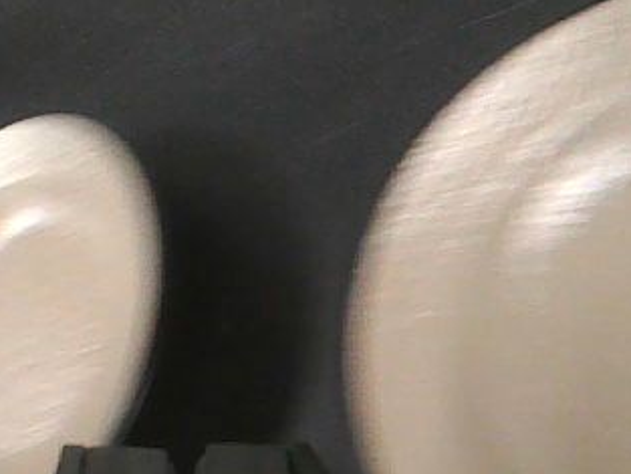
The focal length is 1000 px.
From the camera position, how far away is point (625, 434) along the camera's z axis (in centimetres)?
29.9

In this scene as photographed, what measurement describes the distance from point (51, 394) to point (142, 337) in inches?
2.77

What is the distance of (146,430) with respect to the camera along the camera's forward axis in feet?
1.42

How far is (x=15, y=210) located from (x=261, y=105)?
13.9 cm

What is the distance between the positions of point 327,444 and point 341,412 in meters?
0.01

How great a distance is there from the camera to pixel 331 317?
40.3 cm

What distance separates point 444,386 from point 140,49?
29.9cm

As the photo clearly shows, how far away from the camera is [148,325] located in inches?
15.56

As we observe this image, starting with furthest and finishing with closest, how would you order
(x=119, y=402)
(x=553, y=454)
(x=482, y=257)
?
(x=119, y=402) → (x=482, y=257) → (x=553, y=454)

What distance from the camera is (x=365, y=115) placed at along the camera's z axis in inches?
17.06

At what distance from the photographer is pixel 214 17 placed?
20.32 inches

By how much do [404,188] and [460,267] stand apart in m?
0.04

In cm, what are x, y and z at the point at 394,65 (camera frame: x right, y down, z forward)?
(3.3, -7.3, 43.6)

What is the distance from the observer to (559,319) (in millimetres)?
320

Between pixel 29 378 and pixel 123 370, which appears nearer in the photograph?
pixel 123 370

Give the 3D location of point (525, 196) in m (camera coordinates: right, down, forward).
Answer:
(0.066, -0.013, 0.333)

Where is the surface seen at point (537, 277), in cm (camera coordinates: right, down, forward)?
(6.9, 1.3, 32.6)

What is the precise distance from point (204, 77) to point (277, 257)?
121 mm

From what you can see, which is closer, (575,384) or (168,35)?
(575,384)

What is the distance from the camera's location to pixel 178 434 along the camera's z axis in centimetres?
42.3

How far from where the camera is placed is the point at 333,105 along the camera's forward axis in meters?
0.45

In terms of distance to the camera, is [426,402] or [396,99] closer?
[426,402]

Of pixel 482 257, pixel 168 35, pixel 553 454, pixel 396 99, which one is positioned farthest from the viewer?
pixel 168 35
